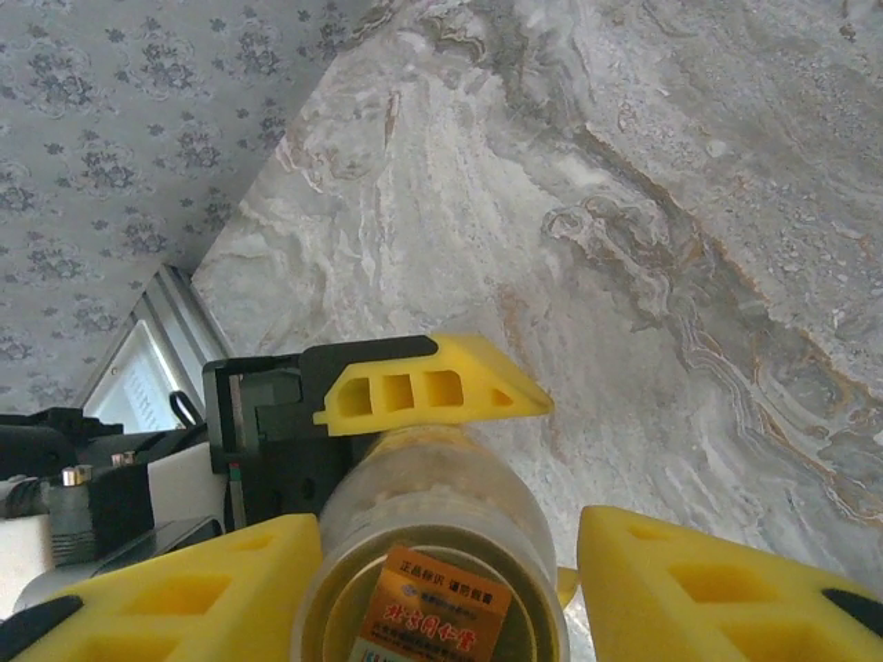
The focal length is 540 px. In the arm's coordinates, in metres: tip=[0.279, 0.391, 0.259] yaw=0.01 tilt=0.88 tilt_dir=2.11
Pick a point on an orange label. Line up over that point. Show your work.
Orange label: pixel (433, 613)
Spot straight below the gripper: (449, 535)
Offset right in the picture: about 0.004 m
Offset up in the picture: about -0.010 m
Picture right, in the arm's axes = (cos(yaw), sin(yaw)) = (cos(0.01), sin(0.01)) = (1.000, 0.010)
Picture up, in the arm's axes = (-sin(yaw), cos(yaw)) = (-0.010, 1.000)
Move = offset right * picture right + offset up * picture up = 0.004 * (1.000, 0.010) + (-0.010) * (-0.010, 1.000) = (0.004, -0.010) m
Target = tip + move = (0.279, 0.391) + (0.004, -0.010) = (0.283, 0.381) m
Distance to move = sqrt(0.004^2 + (-0.010)^2) = 0.011 m
Lined up before the move (within 0.02 m)? 0.011 < 0.02, so yes
